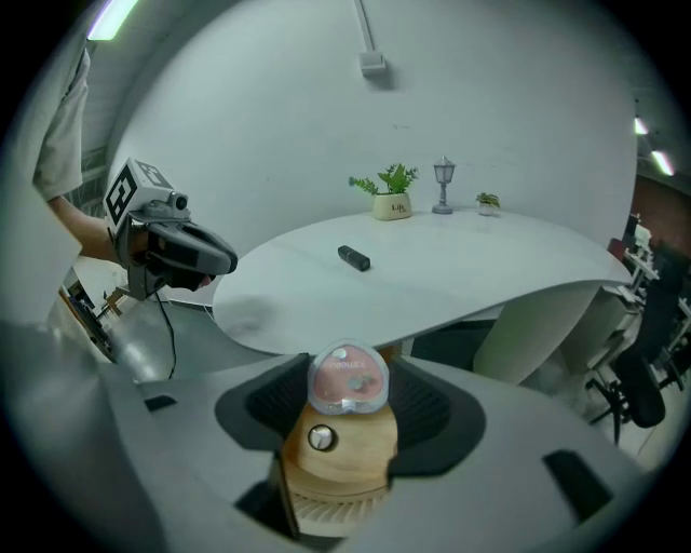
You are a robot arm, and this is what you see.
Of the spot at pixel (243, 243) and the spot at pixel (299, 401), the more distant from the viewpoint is the spot at pixel (243, 243).
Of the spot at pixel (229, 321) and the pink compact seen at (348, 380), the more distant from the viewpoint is the spot at pixel (229, 321).
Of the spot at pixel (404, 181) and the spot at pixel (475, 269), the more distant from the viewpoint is the spot at pixel (404, 181).
